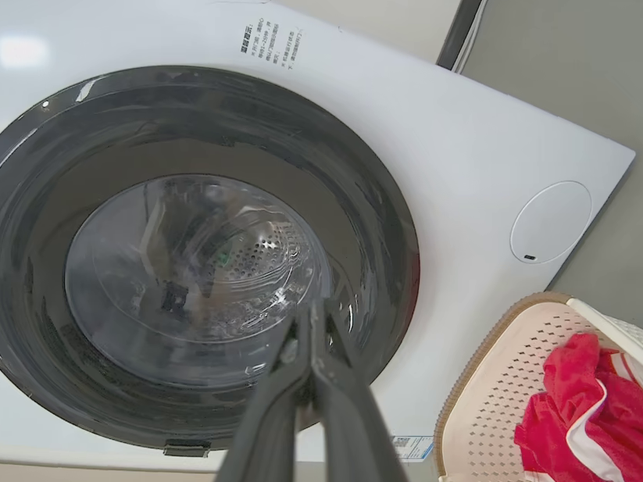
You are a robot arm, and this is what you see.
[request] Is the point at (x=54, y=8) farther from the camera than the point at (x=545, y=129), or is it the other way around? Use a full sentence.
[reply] Of the point at (x=54, y=8) and the point at (x=545, y=129), the one farther from the camera is the point at (x=545, y=129).
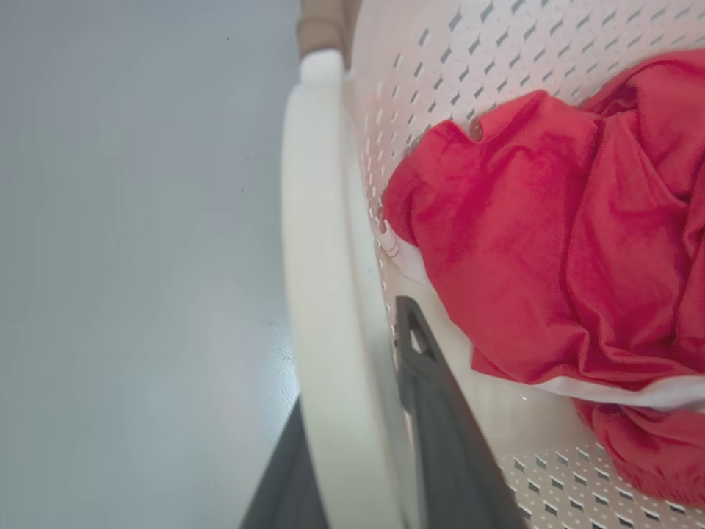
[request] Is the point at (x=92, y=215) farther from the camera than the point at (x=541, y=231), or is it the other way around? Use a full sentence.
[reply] Of the point at (x=92, y=215) and the point at (x=541, y=231), the one farther from the camera is the point at (x=92, y=215).
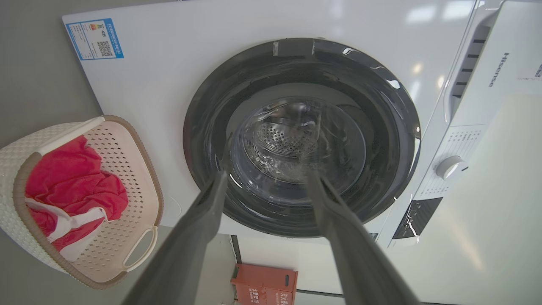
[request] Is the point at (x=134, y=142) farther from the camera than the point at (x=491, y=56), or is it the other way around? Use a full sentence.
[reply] Of the point at (x=134, y=142) and the point at (x=491, y=56), the one farther from the camera is the point at (x=134, y=142).
